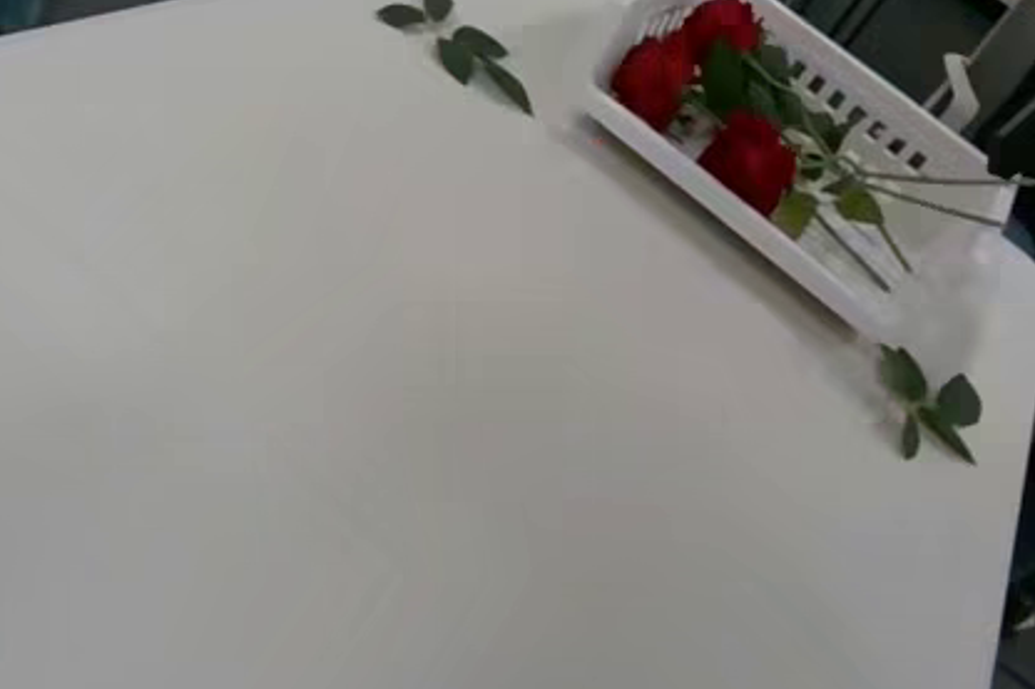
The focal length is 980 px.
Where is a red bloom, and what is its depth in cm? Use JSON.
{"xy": [658, 78], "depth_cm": 85.2}
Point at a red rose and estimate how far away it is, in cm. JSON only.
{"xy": [747, 155], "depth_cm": 80.5}
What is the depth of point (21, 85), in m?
0.591
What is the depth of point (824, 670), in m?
0.548
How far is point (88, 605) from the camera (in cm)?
39.8
